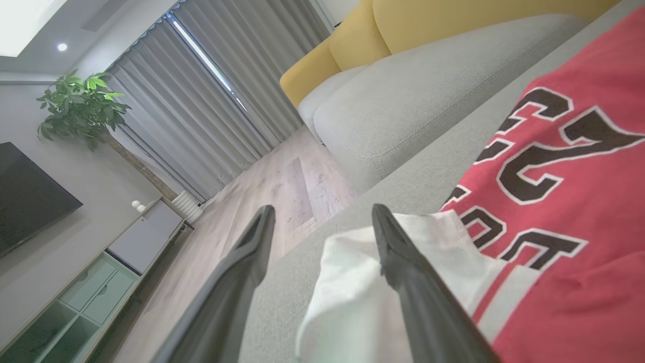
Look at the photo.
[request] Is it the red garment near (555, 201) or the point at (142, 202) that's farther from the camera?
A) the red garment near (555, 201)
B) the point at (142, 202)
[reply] B
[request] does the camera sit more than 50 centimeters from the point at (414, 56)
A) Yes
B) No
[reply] A
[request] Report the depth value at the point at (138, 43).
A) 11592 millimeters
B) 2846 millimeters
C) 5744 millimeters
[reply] B
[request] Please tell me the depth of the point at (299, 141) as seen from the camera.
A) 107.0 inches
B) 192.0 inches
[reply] A
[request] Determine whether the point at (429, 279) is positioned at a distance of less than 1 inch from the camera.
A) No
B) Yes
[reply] A
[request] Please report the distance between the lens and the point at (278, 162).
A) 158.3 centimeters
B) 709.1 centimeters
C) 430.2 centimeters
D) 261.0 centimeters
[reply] D
